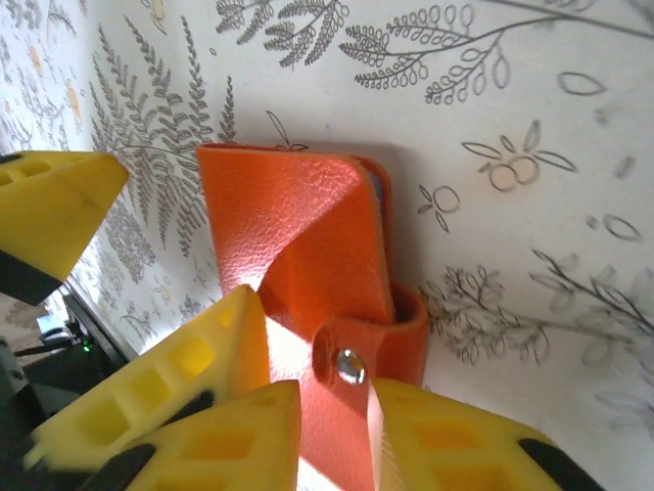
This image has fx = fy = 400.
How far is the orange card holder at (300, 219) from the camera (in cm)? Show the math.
Actual size ≈ 8.2 cm
Opposite edges: (281, 150), (372, 467)
Apparent size = √((372 - 281)² + (467 - 150)²) = 330 px
Distance = focal length · actual size / apparent size = 400 · 8.2 / 330 = 9.9 cm
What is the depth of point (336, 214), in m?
0.088
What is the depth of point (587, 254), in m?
0.068
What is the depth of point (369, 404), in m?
0.093
